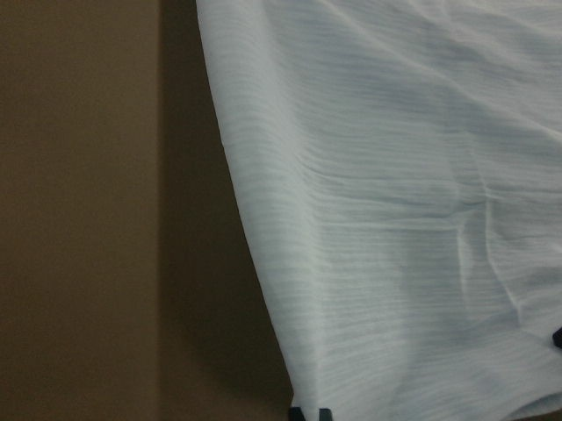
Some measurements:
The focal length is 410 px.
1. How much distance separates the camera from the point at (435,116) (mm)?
Approx. 273 millimeters
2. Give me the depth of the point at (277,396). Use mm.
Approx. 207 millimeters
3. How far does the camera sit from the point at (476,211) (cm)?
Approx. 26.7 centimeters
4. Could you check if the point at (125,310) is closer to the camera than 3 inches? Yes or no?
No
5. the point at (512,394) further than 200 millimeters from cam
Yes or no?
Yes
